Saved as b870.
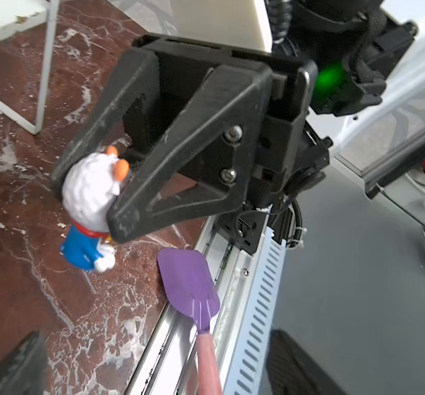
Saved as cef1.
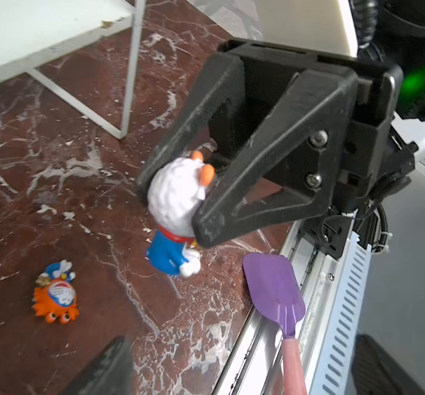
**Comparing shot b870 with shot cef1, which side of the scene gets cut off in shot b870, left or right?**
left

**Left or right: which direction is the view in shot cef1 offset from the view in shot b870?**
left

